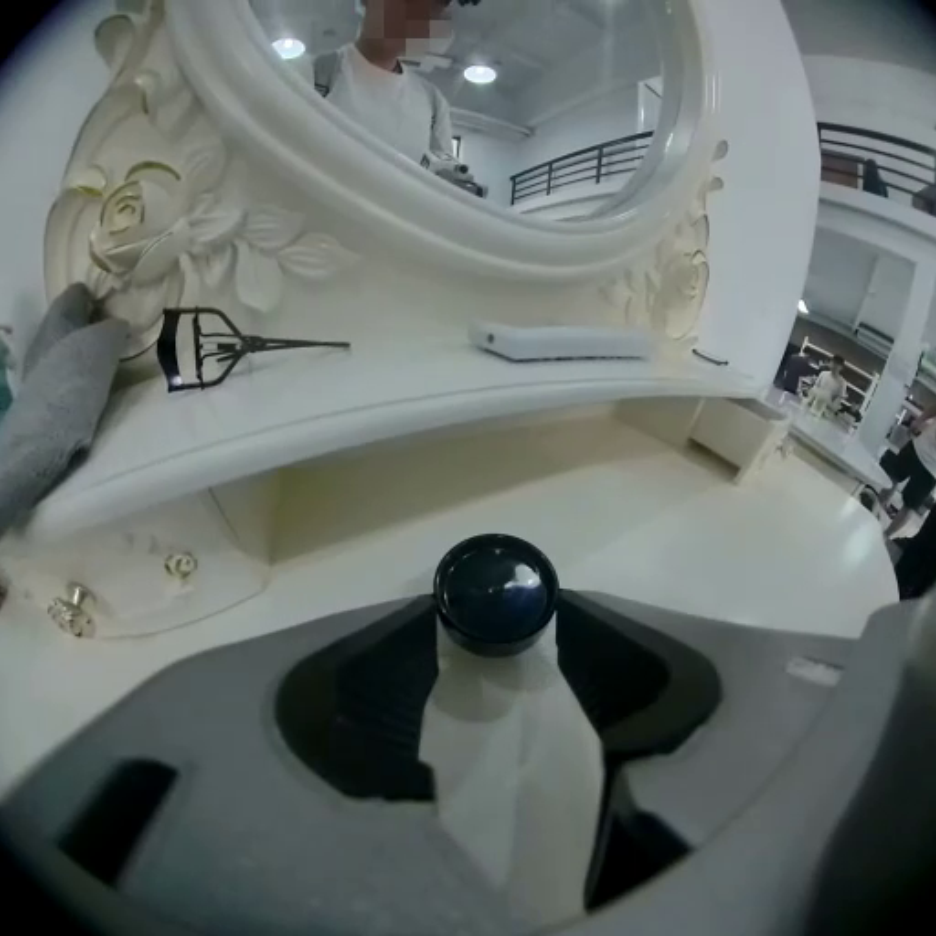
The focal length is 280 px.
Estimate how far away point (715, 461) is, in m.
0.273
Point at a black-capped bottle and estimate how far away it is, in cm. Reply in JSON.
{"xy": [494, 589], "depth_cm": 7.7}
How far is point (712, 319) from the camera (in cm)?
41.6
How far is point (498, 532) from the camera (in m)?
0.168
